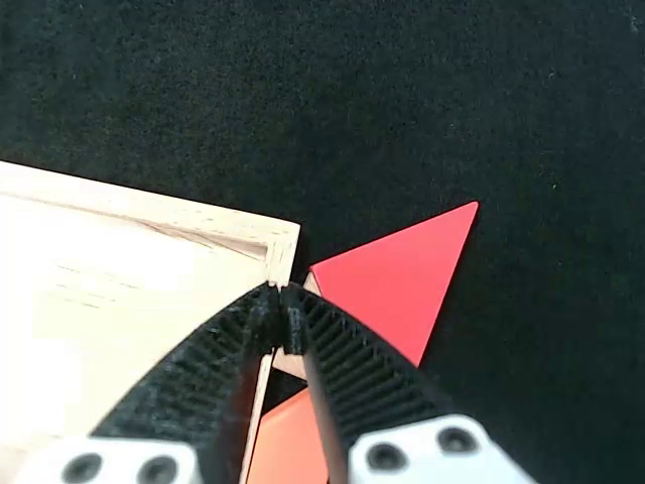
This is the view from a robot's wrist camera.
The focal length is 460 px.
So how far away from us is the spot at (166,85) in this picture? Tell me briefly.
It's roughly 172 millimetres from the lens.

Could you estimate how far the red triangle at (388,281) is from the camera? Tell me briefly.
Roughly 161 millimetres from the viewpoint.

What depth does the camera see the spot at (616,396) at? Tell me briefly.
The camera is 174 millimetres from the spot at (616,396).

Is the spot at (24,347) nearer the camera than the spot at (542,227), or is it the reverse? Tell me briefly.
The closer one is the spot at (24,347).

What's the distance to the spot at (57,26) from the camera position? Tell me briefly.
Around 171 millimetres.

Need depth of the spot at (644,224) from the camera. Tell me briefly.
Maybe 185 millimetres.

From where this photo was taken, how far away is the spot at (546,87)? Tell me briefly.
I'd estimate 189 millimetres.

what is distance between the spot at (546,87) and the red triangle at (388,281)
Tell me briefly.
Close to 107 millimetres.

